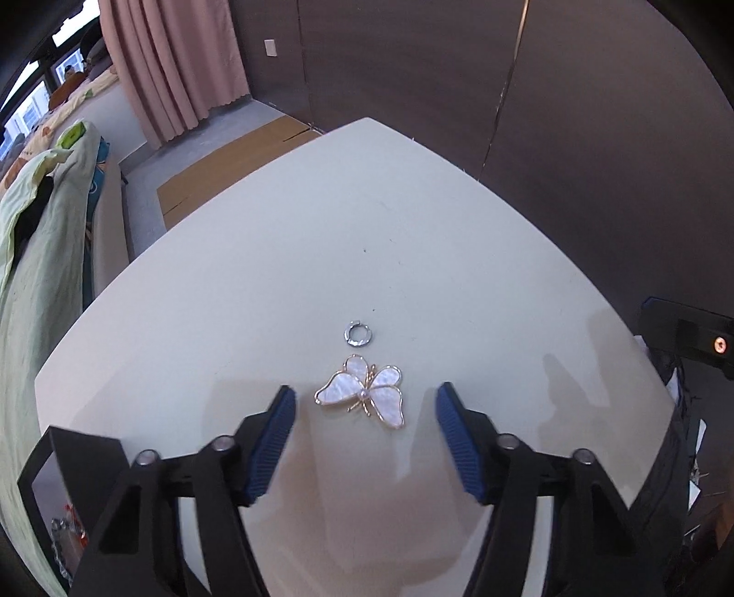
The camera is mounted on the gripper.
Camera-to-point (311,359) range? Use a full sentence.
The camera is separated from point (311,359) by 13.7cm.

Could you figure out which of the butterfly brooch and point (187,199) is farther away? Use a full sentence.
Of the pair the butterfly brooch and point (187,199), the one farther out is point (187,199).

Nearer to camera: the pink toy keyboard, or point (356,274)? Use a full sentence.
I don't see any pink toy keyboard in this image.

